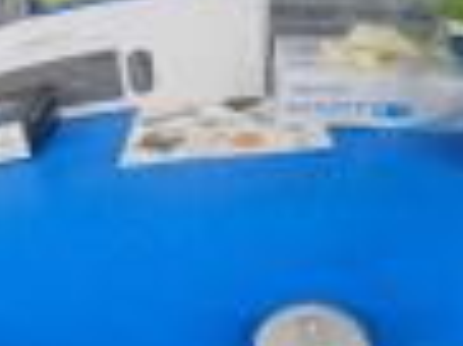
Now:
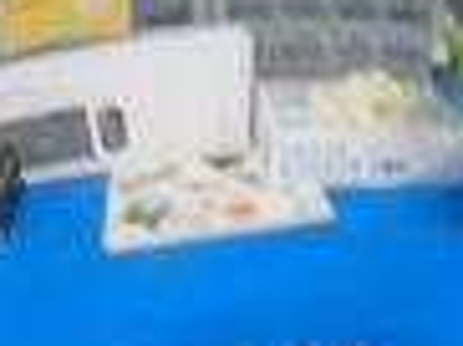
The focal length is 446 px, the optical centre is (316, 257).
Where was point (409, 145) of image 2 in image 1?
[412, 91]
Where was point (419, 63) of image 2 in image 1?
[434, 26]
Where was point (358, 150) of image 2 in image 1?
[362, 92]
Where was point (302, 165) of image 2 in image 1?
[308, 104]
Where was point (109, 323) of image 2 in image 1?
[111, 222]
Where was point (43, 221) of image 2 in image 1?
[73, 150]
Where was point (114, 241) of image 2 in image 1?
[128, 162]
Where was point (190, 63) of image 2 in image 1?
[212, 14]
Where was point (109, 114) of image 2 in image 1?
[138, 57]
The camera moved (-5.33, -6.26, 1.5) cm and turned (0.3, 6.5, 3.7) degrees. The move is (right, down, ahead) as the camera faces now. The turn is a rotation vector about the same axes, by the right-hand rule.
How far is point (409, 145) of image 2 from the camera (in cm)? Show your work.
Match in image 1: (412, 91)
Lens distortion: too large to triangulate
Estimated depth ≈ 42.6 cm
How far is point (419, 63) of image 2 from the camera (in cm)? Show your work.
Match in image 1: (434, 26)
Lens distortion: too large to triangulate
Estimated depth ≈ 53.0 cm
